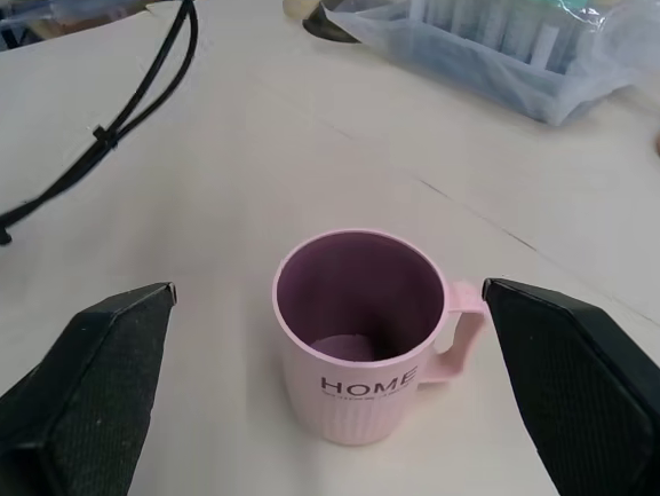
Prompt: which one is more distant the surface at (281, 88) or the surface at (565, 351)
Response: That would be the surface at (281, 88).

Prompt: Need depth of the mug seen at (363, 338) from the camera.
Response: About 10.6 inches from the camera.

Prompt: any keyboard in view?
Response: No, no keyboard.

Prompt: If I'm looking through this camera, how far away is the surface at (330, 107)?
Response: I'd say 19.2 inches.

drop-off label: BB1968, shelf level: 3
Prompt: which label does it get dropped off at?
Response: BB1968

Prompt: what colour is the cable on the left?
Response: The cable is black.

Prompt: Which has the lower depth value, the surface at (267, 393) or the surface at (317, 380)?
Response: The surface at (317, 380), I think.

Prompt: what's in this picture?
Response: A pink mug with HOME on it stands on a pale tabletop between two dark gripper fingers, with a black cable and a plastic-wrapped package further back.

